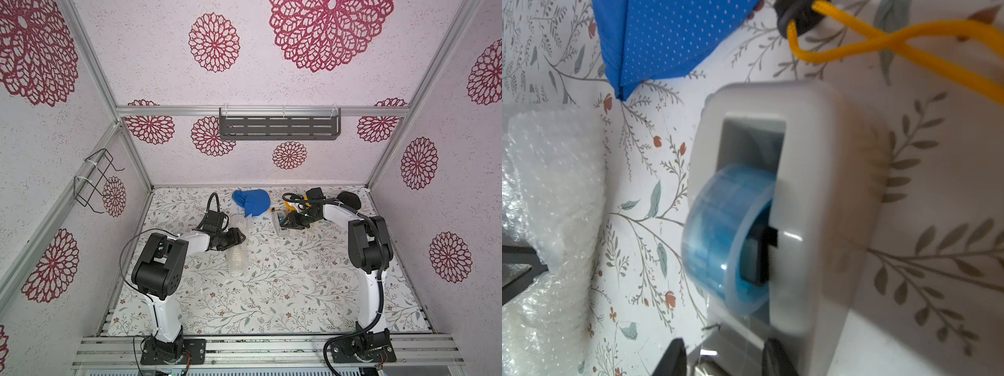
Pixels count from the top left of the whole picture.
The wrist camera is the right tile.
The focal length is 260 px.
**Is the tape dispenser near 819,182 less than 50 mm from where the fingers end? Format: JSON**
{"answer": false}

